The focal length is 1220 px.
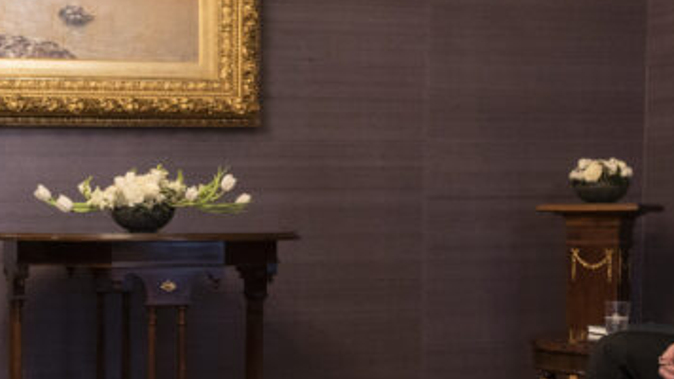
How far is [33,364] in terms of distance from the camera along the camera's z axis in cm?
475

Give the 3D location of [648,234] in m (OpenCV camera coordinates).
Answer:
(1.38, 0.20, 5.61)

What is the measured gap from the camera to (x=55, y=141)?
479cm

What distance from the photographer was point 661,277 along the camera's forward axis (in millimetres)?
5530

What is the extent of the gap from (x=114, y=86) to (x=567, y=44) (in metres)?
2.06

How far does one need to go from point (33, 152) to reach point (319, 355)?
1.47 metres

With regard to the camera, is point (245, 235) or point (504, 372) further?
point (504, 372)

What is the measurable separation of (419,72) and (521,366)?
1384 mm

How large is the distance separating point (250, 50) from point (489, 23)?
1.13 meters

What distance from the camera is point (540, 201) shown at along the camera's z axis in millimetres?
5551

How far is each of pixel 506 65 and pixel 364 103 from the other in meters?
0.69

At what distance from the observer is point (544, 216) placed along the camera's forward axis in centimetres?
554

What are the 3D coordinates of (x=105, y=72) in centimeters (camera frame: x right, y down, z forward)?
(-92, -46, 481)

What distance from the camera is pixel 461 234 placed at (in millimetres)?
5421

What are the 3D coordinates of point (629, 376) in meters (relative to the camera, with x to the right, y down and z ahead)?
(0.72, 0.46, 3.08)

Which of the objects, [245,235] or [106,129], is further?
[106,129]

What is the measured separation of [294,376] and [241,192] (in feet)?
2.67

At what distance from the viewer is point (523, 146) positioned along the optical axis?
552cm

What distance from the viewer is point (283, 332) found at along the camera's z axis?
5.12 m

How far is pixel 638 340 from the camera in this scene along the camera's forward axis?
10.2ft

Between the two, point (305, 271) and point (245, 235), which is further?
point (305, 271)
